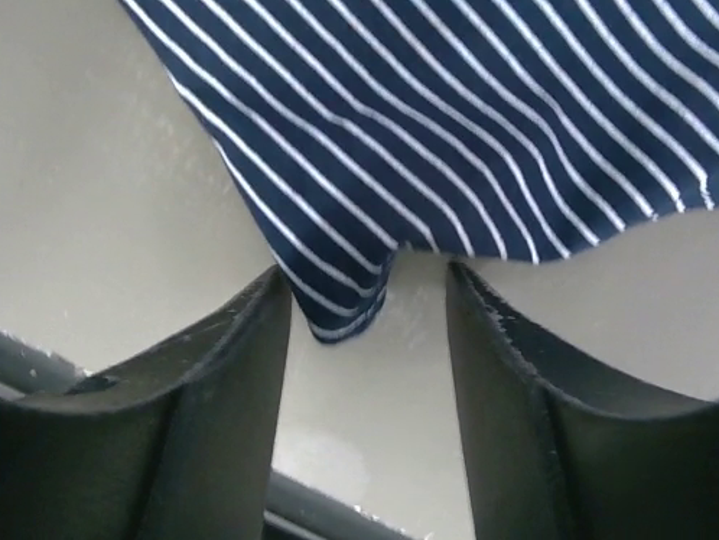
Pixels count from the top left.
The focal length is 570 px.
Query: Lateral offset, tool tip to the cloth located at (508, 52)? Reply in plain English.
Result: 3.2 centimetres right.
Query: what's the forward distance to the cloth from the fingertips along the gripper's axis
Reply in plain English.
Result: 2.4 centimetres ahead.
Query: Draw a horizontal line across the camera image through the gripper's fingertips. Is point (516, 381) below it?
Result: Yes.
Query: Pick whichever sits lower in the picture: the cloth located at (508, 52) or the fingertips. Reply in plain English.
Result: In the picture, the fingertips appear lower than the cloth located at (508, 52).
